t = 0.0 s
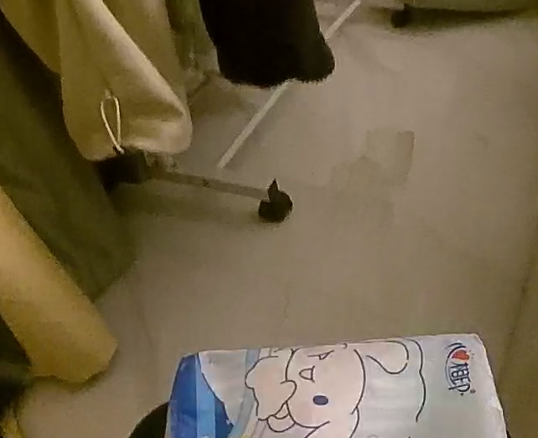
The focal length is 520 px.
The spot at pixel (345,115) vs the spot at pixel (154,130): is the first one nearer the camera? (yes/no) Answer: No.
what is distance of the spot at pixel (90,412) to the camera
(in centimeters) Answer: Around 62.4 centimetres.
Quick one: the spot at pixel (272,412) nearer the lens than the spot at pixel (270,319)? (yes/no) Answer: Yes.
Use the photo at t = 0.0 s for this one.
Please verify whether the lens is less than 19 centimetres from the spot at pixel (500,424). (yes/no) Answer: Yes.
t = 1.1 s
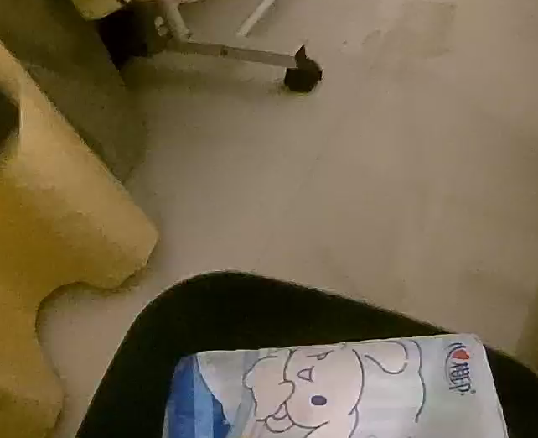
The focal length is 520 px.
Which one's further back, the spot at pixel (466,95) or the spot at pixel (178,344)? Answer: The spot at pixel (466,95).
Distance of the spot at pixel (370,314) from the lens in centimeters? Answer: Around 21.4 centimetres.
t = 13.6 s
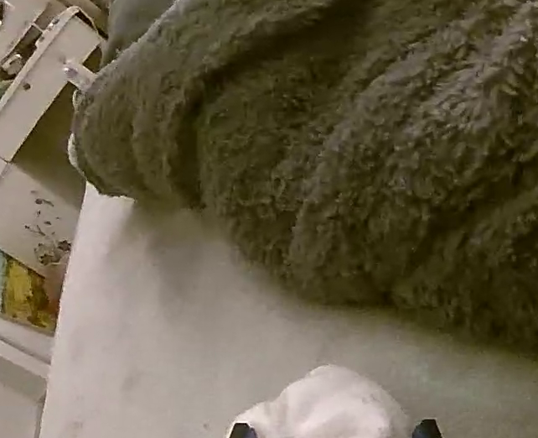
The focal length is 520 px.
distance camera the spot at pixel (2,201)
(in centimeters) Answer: Around 150.6 centimetres.
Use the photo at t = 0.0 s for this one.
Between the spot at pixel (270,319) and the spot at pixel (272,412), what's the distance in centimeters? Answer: Around 56.2 centimetres.
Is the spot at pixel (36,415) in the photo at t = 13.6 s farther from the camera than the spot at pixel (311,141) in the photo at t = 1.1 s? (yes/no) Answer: Yes.
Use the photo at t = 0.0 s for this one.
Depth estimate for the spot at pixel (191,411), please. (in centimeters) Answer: Around 10.6 centimetres.
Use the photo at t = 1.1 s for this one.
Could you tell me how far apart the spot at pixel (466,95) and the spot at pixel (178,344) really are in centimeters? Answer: Around 52.5 centimetres.
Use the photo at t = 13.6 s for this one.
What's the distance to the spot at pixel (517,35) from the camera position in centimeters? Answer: Around 8.8 centimetres.
